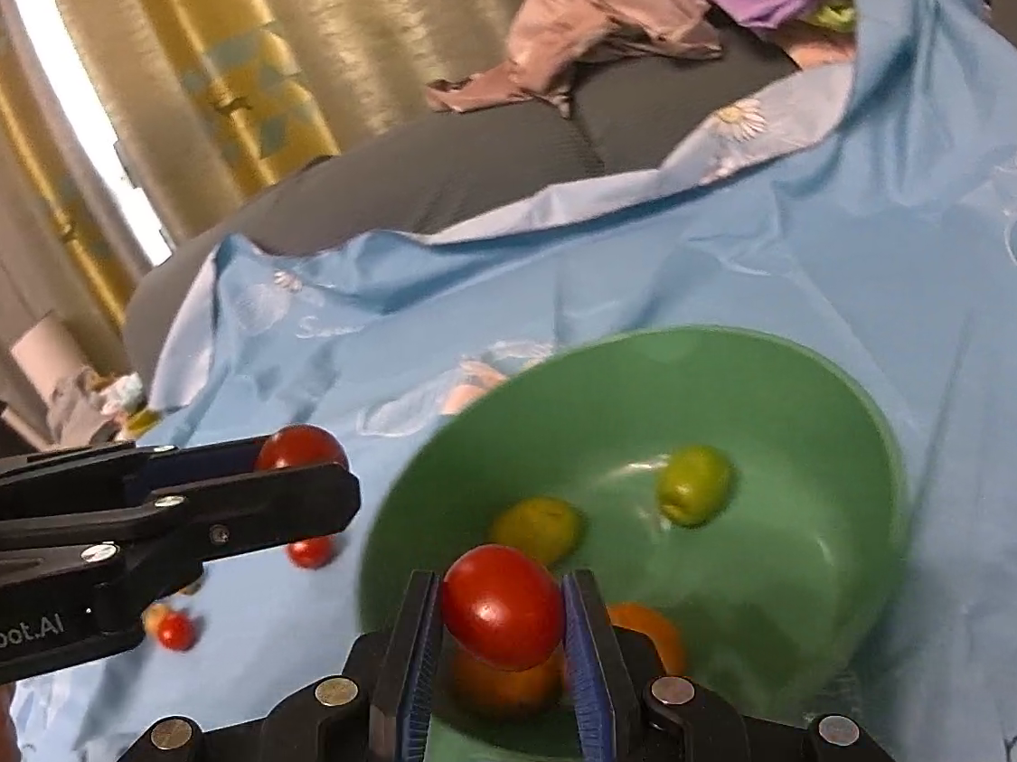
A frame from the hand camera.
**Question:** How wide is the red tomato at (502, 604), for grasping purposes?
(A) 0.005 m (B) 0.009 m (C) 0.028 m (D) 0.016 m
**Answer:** (C) 0.028 m

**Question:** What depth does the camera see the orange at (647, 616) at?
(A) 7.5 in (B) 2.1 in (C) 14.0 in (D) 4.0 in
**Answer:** (A) 7.5 in

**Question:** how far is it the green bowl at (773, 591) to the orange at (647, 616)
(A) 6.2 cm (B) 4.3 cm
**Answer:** (A) 6.2 cm

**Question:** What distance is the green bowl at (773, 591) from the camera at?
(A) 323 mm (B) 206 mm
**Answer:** (B) 206 mm

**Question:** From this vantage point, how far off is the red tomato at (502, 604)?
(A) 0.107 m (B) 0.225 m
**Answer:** (A) 0.107 m

